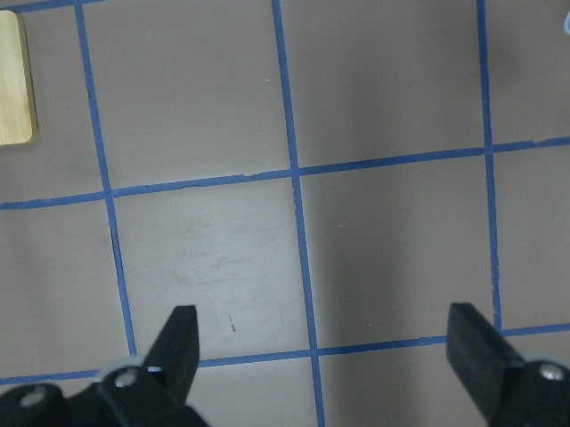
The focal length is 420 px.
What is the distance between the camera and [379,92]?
51.1 cm

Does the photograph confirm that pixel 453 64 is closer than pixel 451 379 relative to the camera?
Yes

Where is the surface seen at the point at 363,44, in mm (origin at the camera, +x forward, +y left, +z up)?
(505, -87, 203)

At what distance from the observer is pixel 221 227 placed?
536 mm

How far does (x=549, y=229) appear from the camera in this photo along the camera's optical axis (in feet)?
1.725

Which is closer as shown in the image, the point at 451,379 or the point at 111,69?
the point at 111,69

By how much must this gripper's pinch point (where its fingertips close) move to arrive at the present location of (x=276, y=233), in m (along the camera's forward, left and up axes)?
(0.376, 0.032, 0.011)

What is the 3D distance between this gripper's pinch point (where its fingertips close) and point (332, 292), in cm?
39.0

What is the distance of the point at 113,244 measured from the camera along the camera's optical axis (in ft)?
1.777

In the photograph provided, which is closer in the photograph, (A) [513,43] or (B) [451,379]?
(A) [513,43]

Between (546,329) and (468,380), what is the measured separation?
50.9 centimetres

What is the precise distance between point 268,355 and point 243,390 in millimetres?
61

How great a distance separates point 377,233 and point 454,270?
0.111m

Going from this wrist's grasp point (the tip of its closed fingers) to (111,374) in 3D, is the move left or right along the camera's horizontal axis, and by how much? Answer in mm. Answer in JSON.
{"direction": "left", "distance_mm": 54}

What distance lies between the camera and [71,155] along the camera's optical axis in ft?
1.737

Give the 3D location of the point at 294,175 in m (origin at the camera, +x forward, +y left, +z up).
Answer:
(0.526, -0.003, 0.046)

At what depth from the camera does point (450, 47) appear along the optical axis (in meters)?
0.503

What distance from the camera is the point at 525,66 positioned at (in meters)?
0.503

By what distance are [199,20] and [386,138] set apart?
271mm

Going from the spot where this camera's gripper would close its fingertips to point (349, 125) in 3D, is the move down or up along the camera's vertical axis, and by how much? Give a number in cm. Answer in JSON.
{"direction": "up", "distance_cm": 14.6}

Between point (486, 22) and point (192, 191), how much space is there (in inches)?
16.31

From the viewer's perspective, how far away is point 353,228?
0.532 metres

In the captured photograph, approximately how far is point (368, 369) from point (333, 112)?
13.33 inches

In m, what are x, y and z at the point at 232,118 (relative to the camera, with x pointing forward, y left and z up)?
(0.519, 0.075, 0.117)

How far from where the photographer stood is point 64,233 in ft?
1.776
